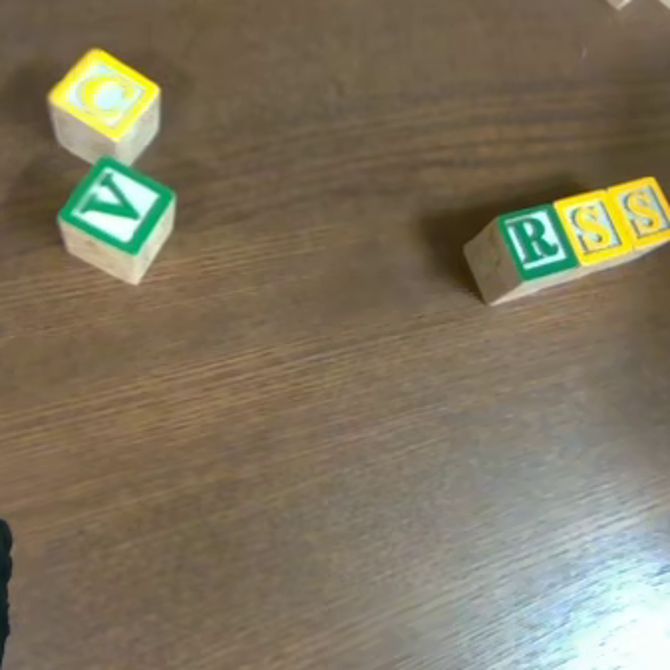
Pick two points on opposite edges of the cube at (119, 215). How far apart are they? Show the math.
True span ≈ 3.7 cm
Edges: (94, 263), (141, 176)
Span in pixels = √((141 - 94)² + (263 - 176)²) = 99 px
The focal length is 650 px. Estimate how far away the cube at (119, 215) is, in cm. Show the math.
Distance = focal length · true span / span in pixels = 650 · 3.7 / 99 = 24.3 cm
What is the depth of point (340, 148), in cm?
29.7
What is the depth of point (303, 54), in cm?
30.8
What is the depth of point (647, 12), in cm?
38.2
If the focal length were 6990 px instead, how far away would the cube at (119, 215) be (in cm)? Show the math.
Distance = focal length · true span / span in pixels = 6990 · 3.7 / 99 = 261.2 cm
